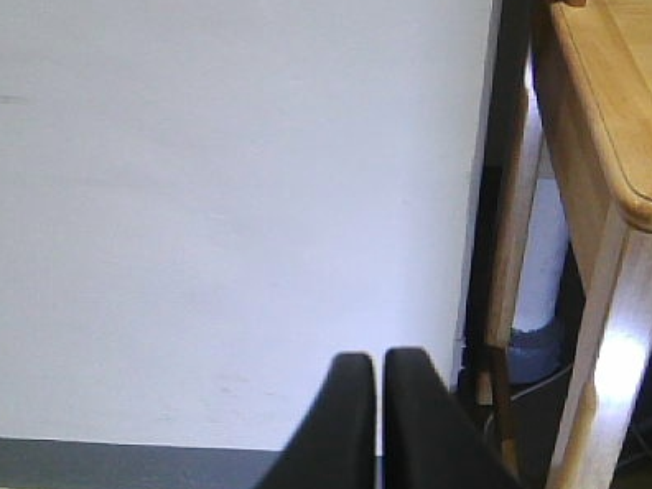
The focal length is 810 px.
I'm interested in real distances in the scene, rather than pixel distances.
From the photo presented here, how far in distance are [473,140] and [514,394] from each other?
0.653m

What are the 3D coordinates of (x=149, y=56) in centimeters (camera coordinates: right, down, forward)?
(-16.5, -17.6, 76.8)

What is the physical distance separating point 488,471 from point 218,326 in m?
0.909

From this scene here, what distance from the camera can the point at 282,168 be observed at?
0.830m

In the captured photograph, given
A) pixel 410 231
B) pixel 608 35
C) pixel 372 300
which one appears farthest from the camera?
pixel 372 300

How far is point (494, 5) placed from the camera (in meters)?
0.700

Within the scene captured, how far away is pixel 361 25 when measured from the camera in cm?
72.6

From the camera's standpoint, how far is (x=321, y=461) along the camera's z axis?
0.284 feet

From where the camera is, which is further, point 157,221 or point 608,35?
point 157,221

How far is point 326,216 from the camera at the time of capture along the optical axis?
86.3cm

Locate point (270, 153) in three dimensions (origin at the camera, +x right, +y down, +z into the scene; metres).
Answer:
(-0.055, -0.092, 0.821)

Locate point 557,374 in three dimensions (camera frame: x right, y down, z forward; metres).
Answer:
(0.376, 0.212, 1.317)

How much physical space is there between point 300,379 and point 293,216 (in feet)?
0.825

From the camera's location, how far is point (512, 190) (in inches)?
41.61

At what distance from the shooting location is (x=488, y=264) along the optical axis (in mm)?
1193

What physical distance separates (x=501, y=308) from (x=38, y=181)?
2.195 ft

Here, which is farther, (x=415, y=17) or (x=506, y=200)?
(x=506, y=200)

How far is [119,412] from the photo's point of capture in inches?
42.96

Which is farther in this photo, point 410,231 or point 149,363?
point 149,363

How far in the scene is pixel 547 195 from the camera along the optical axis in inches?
43.75

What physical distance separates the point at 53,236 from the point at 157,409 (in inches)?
11.33

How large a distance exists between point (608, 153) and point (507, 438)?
68.2 cm

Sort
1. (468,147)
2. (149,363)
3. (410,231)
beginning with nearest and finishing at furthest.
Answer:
(468,147)
(410,231)
(149,363)
